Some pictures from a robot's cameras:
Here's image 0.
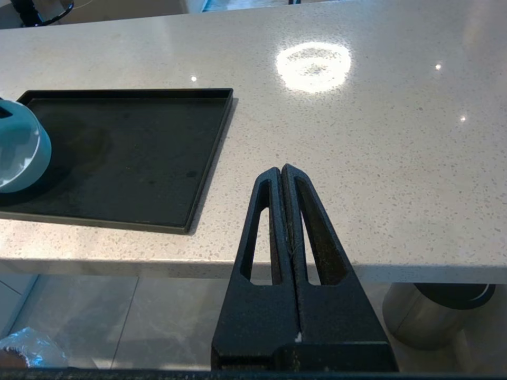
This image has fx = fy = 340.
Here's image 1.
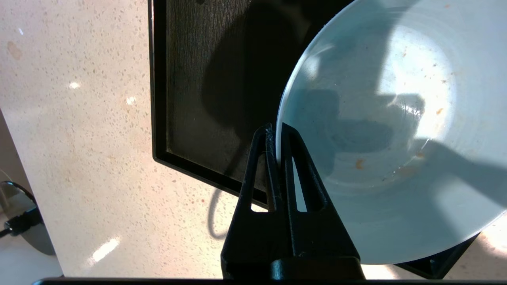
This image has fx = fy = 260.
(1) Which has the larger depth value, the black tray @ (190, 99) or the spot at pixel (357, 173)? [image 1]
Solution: The black tray @ (190, 99)
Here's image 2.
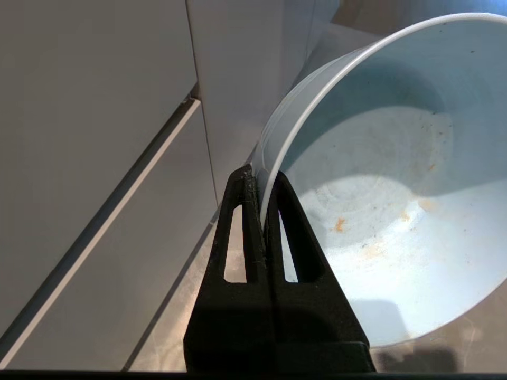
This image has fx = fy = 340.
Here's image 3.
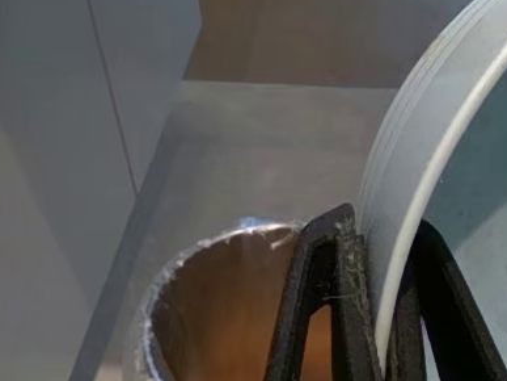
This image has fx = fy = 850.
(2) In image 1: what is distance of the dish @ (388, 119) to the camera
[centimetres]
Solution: 14.8 cm
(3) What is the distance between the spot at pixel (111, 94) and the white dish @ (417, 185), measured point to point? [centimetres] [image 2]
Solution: 23.5 cm
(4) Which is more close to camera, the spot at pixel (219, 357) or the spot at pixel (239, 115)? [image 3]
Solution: The spot at pixel (219, 357)
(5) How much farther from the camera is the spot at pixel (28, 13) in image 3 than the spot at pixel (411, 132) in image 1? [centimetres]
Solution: 52.7 cm
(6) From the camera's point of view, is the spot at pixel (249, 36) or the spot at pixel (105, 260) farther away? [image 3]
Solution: The spot at pixel (249, 36)
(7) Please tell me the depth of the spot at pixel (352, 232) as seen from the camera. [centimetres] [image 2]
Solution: 20.7 cm
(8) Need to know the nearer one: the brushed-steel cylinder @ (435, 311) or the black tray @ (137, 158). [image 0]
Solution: The black tray
